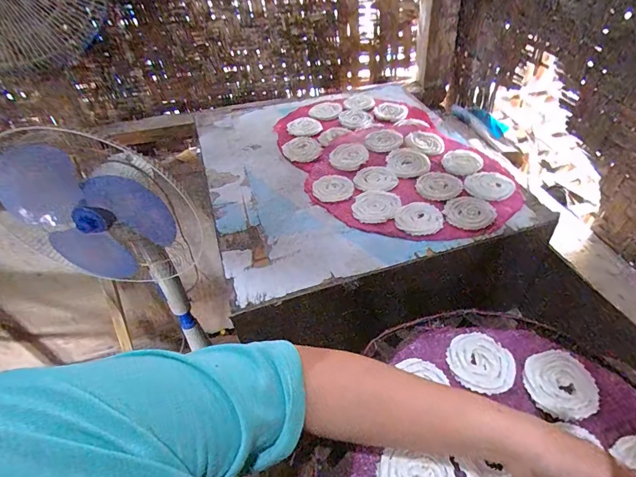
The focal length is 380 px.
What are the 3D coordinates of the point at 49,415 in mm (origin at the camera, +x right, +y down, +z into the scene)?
(-133, 88, 202)

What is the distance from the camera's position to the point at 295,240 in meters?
0.590

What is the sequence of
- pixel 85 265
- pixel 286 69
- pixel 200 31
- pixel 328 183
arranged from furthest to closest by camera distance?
pixel 286 69 → pixel 200 31 → pixel 85 265 → pixel 328 183

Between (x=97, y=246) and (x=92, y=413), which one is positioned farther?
(x=97, y=246)

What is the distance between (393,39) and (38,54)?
886 mm

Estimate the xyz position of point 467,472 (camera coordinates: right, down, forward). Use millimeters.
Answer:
(149, 233, 371)

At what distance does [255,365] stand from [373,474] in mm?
180

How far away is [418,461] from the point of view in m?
0.380

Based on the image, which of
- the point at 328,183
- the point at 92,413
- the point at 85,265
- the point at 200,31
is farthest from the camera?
the point at 200,31

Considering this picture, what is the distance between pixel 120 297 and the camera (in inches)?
50.20

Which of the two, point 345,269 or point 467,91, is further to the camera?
point 467,91

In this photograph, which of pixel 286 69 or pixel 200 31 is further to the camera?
pixel 286 69

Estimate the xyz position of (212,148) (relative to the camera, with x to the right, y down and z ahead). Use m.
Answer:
(-0.207, -0.179, 0.782)

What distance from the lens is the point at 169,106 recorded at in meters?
1.173

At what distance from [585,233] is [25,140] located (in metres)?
1.315

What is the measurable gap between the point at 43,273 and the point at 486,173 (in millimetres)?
1232

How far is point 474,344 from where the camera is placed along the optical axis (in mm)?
466

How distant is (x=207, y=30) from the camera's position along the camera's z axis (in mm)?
1037

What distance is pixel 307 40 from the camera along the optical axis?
1.096 meters

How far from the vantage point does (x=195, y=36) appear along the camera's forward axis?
106.2 centimetres

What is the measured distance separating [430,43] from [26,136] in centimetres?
110.8

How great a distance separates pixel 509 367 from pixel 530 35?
2.479 feet

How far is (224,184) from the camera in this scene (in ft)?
2.309
